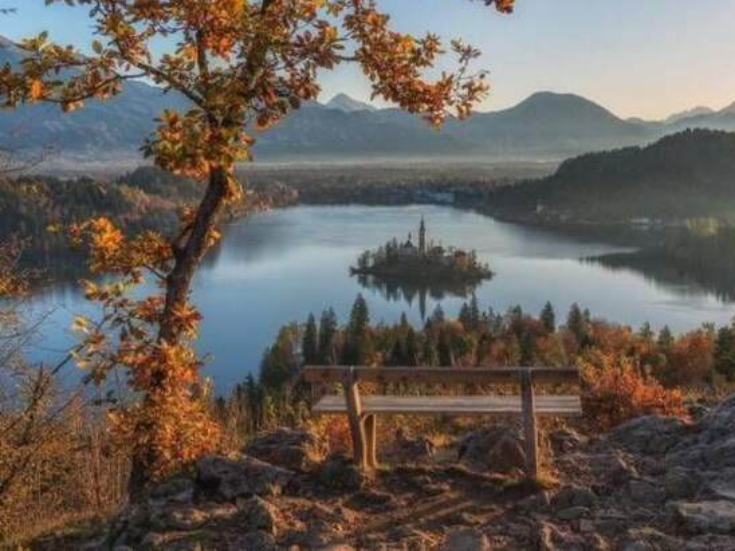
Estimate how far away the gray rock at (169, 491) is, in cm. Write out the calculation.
Edge pixels: (151, 492), (193, 495)
Actual size ≈ 29.3 cm
Apparent size = √((193 - 151)² + (495 - 492)²) = 42 px
Focal length ≈ 850 px
Depth = focal length × actual size / apparent size = 850 × 29.3 / 42 = 593.0 cm
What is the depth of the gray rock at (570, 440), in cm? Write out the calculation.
Edge pixels: (548, 440), (587, 440)
Actual size ≈ 35.0 cm
Apparent size = 587 - 548 = 39 px
Depth = focal length × actual size / apparent size = 850 × 35.0 / 39 = 762.8 cm
